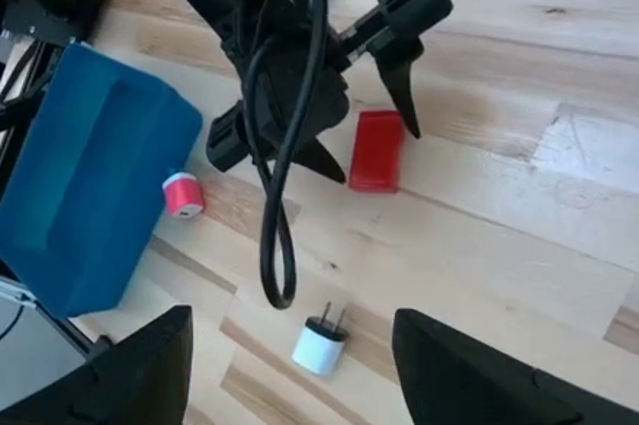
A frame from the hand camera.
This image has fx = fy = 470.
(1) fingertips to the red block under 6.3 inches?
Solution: no
